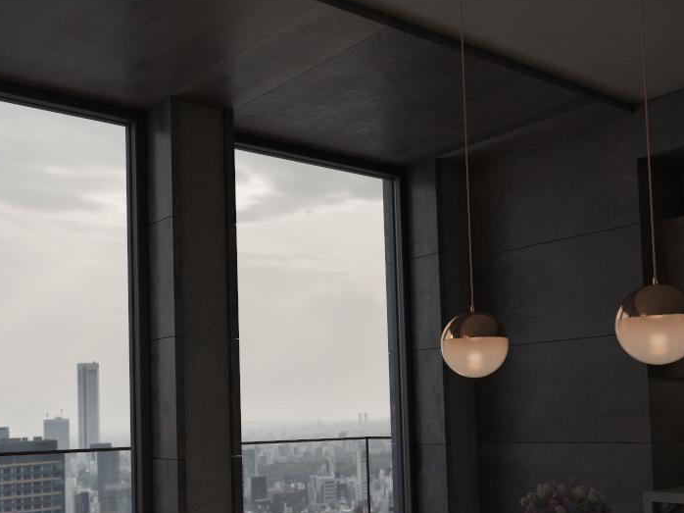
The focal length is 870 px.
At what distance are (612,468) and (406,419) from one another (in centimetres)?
130

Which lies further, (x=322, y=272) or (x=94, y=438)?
(x=322, y=272)

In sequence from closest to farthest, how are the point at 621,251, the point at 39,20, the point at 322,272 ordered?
the point at 39,20, the point at 621,251, the point at 322,272

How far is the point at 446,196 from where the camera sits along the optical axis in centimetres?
571

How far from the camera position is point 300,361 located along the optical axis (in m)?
5.04

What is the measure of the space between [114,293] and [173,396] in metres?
0.62

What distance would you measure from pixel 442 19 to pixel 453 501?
9.58ft

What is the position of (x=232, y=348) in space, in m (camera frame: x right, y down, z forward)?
(-0.56, 0.47, 4.38)

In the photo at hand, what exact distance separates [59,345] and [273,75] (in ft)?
5.40

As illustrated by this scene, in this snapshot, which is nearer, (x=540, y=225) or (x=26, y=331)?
(x=26, y=331)

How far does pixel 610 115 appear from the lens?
502 cm

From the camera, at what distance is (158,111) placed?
4.48m

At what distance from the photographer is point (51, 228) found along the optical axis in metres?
4.17

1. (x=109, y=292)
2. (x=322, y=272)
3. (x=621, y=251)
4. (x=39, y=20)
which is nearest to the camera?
(x=39, y=20)

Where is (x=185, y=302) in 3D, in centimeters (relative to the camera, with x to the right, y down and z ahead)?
(-78, 23, 428)

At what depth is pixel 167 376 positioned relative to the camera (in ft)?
13.8

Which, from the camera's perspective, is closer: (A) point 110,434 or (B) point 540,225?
(A) point 110,434

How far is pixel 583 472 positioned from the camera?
16.2ft

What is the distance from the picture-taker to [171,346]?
4.19m

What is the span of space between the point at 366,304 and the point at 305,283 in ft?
1.65

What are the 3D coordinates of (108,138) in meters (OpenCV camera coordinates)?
(-1.19, -0.60, 4.46)

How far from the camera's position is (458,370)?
3.10 m

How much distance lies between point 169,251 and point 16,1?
1352mm
